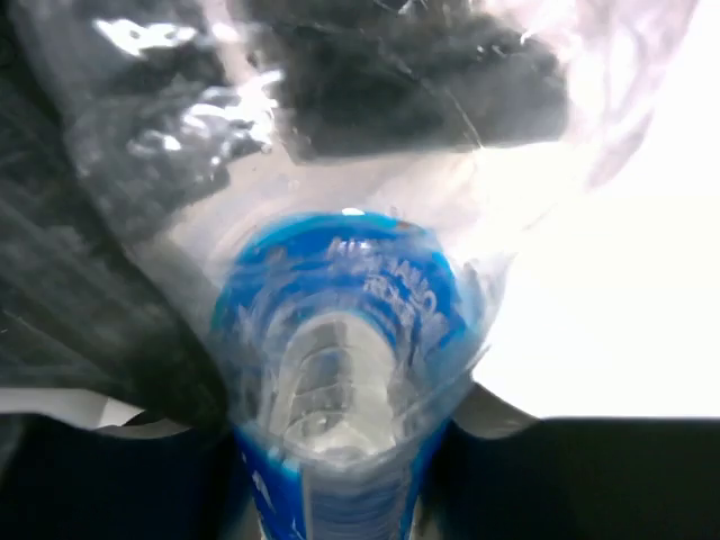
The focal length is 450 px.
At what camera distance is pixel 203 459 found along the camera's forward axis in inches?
1.92

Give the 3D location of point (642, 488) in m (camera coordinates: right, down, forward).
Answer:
(0.020, 0.015, 0.031)

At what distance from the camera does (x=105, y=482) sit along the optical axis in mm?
37

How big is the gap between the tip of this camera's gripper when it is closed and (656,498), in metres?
0.12

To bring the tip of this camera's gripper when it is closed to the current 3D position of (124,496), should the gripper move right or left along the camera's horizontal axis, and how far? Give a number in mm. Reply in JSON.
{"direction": "left", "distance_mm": 16}

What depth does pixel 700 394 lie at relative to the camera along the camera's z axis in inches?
12.78

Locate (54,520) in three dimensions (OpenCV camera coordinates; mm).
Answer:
(-22, 18, 31)

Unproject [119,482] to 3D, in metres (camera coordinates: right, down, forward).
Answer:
(-0.022, 0.019, 0.039)

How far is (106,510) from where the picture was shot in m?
0.04

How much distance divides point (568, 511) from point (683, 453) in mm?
10

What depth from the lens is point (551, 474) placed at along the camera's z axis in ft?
0.10

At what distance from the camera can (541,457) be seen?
0.107 feet

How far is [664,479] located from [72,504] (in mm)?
43

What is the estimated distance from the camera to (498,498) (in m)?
0.03

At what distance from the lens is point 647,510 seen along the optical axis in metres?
0.03

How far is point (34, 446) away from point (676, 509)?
0.151 ft

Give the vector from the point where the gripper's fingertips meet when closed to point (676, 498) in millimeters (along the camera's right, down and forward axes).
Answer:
(27, -4, -119)

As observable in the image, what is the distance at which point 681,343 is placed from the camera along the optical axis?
0.34m

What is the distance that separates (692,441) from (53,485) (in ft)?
0.15
